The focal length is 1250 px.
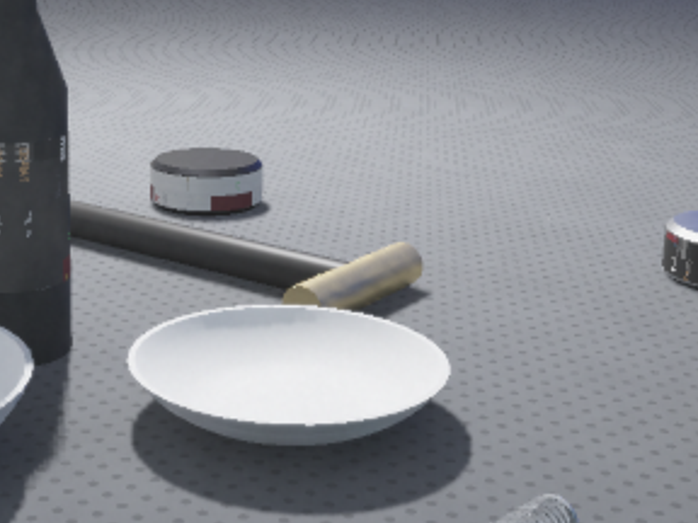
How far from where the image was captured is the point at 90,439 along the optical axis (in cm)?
54.5

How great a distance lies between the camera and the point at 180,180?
0.900 meters

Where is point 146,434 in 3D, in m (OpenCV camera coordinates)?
(-0.090, 0.077, 0.553)

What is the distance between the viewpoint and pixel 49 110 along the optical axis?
592 mm

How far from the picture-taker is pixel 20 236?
1.963 ft

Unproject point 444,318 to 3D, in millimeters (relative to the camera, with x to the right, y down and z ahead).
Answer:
(53, 32, 719)

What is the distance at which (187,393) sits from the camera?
58.3cm

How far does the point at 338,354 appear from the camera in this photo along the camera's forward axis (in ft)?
2.061

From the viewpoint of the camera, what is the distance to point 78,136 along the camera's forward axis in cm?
117.0

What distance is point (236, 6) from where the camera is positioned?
243.6 centimetres

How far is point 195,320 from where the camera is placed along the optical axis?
0.623m
